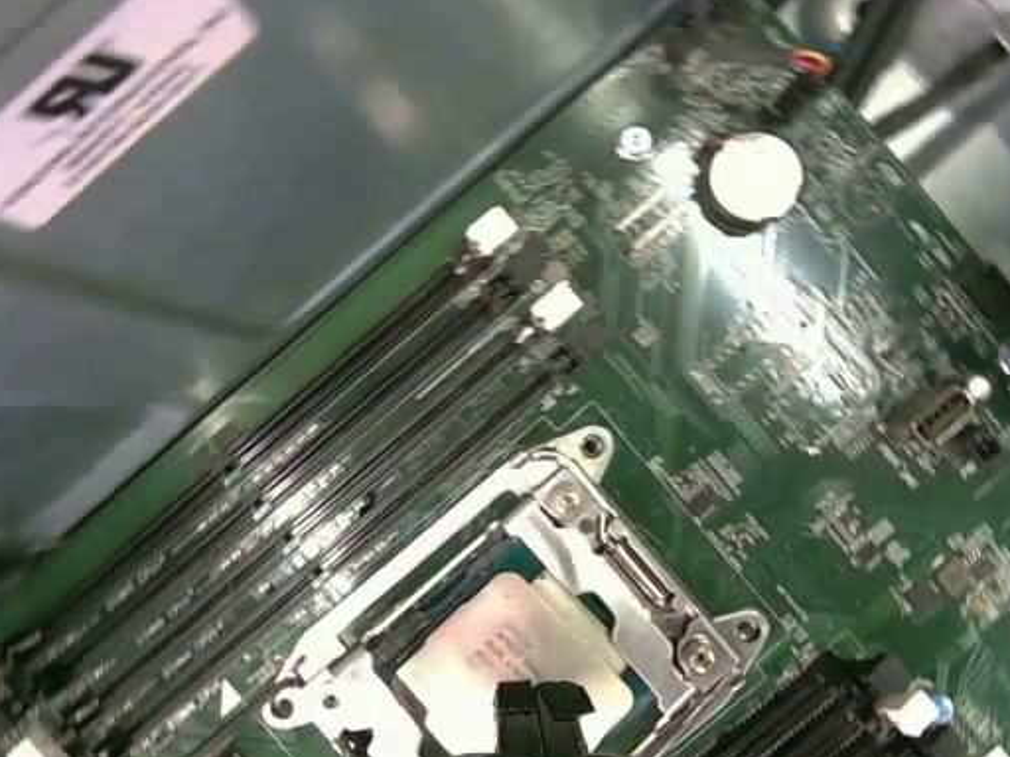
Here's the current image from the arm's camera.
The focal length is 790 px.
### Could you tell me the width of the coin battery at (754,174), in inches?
Approximately 0.9 inches.

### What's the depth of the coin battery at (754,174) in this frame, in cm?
Looks like 17.2 centimeters.

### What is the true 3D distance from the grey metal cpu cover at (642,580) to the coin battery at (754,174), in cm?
They're about 9.3 centimeters apart.

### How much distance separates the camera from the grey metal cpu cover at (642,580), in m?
Roughly 0.175 meters from the viewpoint.

